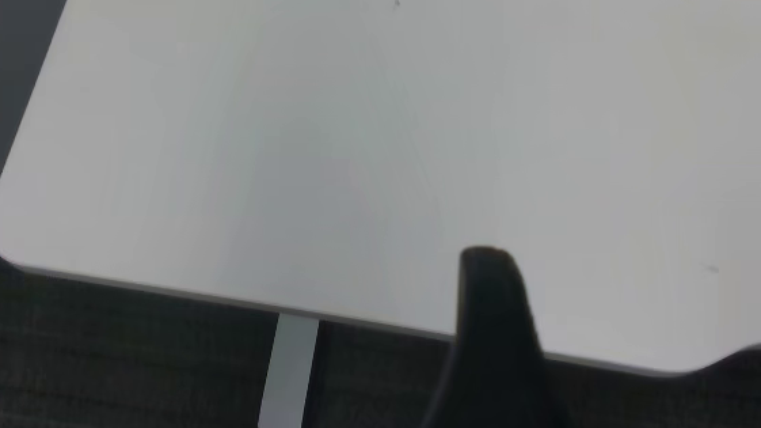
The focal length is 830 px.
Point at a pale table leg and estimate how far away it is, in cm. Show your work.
Location: (285, 393)
Endpoints: (268, 372), (308, 379)
Size in pixels = √((308 - 268)² + (379 - 372)²) = 41 px
Real size ≈ 5.8 cm
Depth = focal length × real size / size in pixels = 830 × 5.8 / 41 = 117.4 cm
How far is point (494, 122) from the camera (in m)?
0.52
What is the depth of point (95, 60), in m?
0.54
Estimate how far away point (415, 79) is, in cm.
53.5
